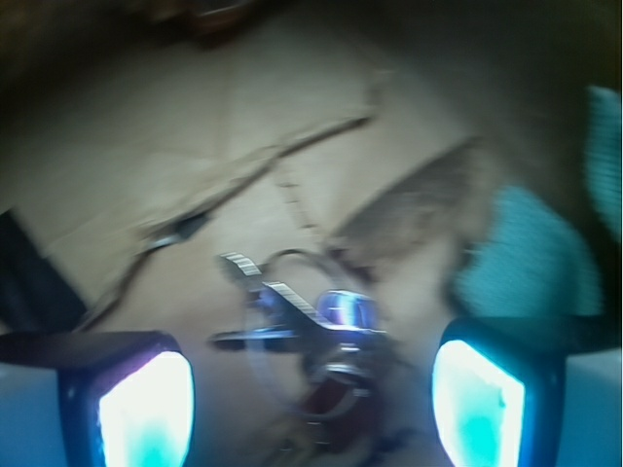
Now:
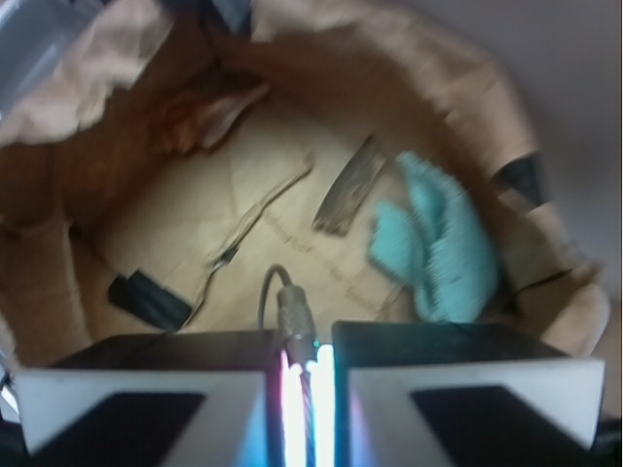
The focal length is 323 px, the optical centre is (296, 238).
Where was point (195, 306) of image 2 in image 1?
[95, 308]
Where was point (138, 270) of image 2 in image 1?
[9, 214]
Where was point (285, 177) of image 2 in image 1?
[325, 118]
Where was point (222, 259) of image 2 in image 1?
[175, 230]
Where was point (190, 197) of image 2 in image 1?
[148, 106]
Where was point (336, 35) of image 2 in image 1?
out of view
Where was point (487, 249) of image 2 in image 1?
out of view
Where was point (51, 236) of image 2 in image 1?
out of view
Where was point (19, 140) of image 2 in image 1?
out of view
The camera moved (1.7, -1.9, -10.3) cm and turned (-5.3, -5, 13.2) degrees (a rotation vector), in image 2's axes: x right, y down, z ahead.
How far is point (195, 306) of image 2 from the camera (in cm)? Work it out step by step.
Match in image 1: (95, 308)
Lens distortion: too large to triangulate
Estimated depth ≈ 21.1 cm
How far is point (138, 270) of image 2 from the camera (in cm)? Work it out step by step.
Match in image 1: (9, 214)
Lens distortion: too large to triangulate
Estimated depth ≈ 21.2 cm
